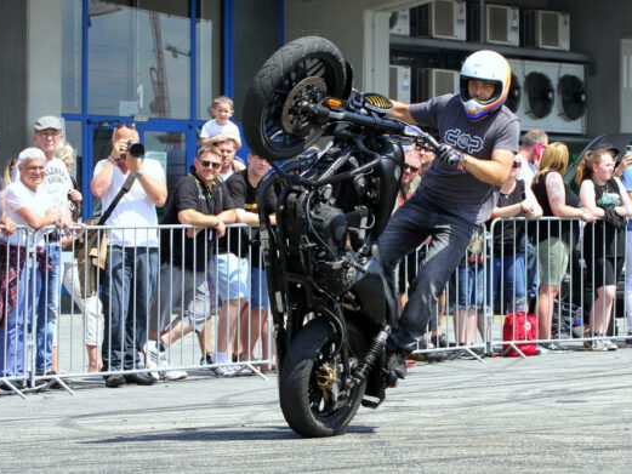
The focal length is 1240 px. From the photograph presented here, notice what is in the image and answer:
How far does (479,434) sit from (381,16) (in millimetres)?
11973

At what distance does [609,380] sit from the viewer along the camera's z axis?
30.4 ft

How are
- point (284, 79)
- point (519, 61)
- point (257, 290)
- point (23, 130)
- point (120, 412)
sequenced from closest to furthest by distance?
point (284, 79)
point (120, 412)
point (257, 290)
point (23, 130)
point (519, 61)

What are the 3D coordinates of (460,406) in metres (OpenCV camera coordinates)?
(0.91, 1.07, 7.81)

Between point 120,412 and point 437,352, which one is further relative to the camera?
point 437,352

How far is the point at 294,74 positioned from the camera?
252 inches

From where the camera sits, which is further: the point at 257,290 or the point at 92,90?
the point at 92,90

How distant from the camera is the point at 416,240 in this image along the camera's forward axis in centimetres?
719

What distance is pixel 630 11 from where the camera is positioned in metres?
22.1

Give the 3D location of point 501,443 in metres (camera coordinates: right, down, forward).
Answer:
(0.93, 1.04, 6.25)

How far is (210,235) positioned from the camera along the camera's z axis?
10080 millimetres

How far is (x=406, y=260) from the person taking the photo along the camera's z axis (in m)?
10.8

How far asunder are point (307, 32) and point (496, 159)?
11.4 m

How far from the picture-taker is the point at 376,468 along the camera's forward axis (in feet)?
18.3

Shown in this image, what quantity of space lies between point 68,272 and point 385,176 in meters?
4.20

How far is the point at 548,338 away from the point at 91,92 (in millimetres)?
7420

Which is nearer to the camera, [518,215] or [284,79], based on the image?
[284,79]

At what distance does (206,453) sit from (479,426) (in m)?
1.68

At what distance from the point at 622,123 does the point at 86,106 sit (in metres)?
10.7

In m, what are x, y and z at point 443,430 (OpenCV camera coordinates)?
(0.69, 1.04, 6.68)

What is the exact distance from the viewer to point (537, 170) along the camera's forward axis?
1250 cm

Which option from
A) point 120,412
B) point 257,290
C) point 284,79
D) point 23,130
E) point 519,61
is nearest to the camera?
point 284,79

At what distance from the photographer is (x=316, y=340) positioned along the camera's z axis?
634 cm
